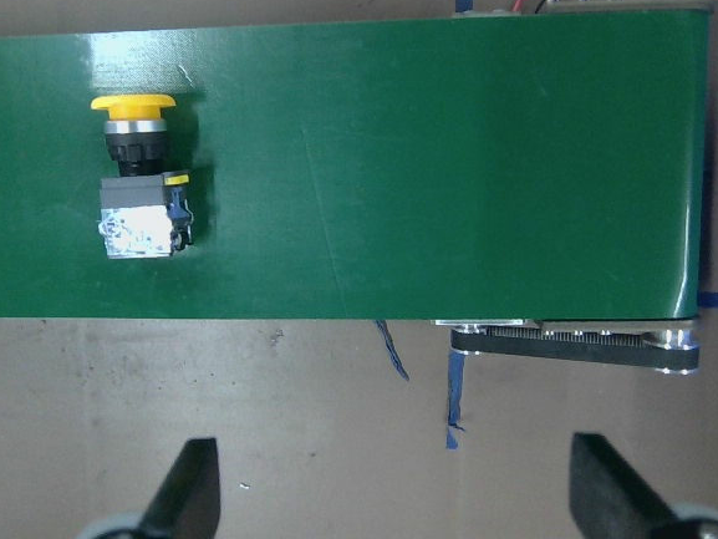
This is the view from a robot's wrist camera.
<question>Tell me how far into the scene the yellow-capped button near x=123, y=106 sits, measured from the camera. Report lengths in cm.</question>
<answer>28.3 cm</answer>
<question>Where does the yellow-capped button near x=123, y=106 sit, left or right, with respect to the gripper?</question>
<answer>Left</answer>
<question>Camera frame question: should the TCP go up or down to point at the yellow-capped button near x=123, y=106?</question>
<answer>Up</answer>
